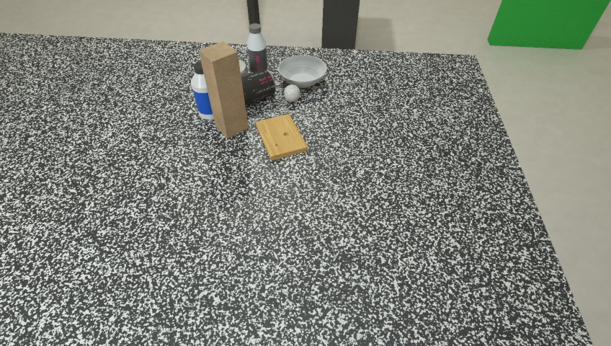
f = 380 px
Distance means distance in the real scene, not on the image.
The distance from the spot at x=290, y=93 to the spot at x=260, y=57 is 15 centimeters.
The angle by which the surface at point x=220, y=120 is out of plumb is 1 deg.
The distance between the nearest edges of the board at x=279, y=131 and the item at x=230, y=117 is 2 centimeters.
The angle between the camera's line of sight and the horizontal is 48 deg.
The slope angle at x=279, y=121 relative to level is 0 deg.
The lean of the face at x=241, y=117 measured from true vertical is 0 deg.
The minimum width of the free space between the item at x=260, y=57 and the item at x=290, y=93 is 11 centimeters.
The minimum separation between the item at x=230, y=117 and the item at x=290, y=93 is 13 centimeters.
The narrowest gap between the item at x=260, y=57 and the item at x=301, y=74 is 4 centimeters.
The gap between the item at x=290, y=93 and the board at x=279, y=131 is 5 centimeters.
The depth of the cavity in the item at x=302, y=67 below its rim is 4 centimeters.
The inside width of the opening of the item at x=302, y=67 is 13 centimeters.
